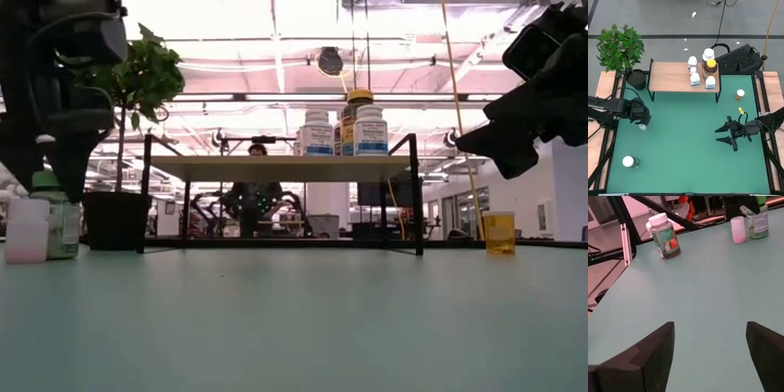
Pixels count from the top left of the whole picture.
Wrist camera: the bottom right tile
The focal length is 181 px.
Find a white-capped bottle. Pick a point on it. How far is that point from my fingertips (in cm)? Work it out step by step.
Where the fingertips would meet: at (710, 328), depth ≈ 10.9 cm
White-capped bottle: at (664, 228), depth ≈ 48.1 cm
Ahead = object depth - fingertip depth = 48.1 - 10.9 = 37.2 cm
Right of the fingertips ≈ -8.6 cm
Down from the fingertips ≈ -20.2 cm
Straight-line distance = √(ahead² + right² + down²) = √(37.2² + (-8.6)² + (-20.2)²) = 43.2 cm
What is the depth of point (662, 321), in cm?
31.0
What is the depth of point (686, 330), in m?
0.28
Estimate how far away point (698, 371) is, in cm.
21.7
